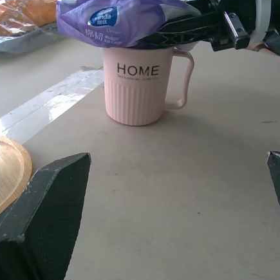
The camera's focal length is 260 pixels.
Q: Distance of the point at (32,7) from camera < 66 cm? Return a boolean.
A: true
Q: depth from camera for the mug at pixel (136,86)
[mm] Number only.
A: 289
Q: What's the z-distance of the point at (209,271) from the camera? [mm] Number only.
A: 180
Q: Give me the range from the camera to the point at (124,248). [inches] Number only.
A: 7.6
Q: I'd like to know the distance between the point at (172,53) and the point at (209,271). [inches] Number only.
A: 8.6
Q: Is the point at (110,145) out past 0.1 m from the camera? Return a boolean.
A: true
